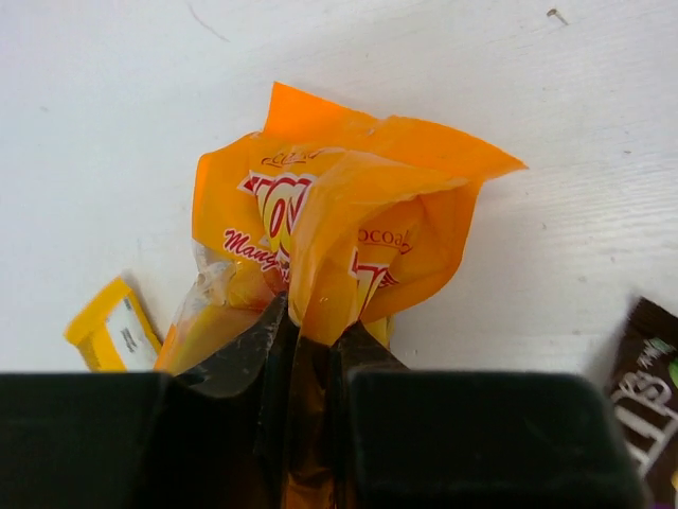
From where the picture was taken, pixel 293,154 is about 0.162m away.
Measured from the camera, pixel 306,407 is 0.108m away.
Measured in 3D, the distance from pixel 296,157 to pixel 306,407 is 0.093m.
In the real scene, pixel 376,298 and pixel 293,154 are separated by 0.064m, point to point.
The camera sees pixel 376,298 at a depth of 0.149m.
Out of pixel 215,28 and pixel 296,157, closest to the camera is pixel 296,157.
